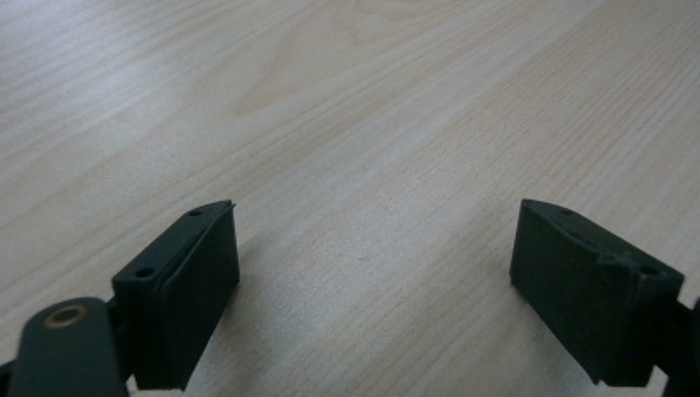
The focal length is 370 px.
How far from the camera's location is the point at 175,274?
2.50 inches

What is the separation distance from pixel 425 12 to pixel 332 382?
0.497ft

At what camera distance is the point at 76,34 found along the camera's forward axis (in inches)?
5.98

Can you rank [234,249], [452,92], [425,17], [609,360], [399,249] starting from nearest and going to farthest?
1. [609,360]
2. [234,249]
3. [399,249]
4. [452,92]
5. [425,17]

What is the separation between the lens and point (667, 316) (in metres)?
0.061

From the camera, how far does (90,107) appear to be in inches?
5.23

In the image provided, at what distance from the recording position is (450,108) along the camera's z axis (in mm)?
135

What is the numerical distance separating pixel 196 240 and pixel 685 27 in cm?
21.5

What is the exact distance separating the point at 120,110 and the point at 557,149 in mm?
156

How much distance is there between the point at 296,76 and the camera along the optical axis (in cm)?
14.2

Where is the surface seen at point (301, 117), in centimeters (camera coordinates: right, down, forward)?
(-1.7, -2.9, 13.2)

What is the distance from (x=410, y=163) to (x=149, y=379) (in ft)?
0.302

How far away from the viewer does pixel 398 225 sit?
0.112 meters

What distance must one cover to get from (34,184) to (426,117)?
133 mm

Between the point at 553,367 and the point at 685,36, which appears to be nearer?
the point at 553,367

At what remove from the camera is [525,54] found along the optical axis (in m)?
0.150

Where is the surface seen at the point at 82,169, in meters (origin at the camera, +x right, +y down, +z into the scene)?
(-0.089, -0.010, 0.120)

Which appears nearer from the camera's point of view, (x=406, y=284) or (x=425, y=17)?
(x=406, y=284)

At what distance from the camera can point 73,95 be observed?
13.5 centimetres

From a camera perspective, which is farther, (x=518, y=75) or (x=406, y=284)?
(x=518, y=75)

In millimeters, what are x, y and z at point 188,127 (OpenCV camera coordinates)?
(-57, -25, 129)

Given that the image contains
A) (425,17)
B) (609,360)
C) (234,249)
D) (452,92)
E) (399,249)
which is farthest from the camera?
(425,17)

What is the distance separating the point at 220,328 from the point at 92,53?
12.7 cm
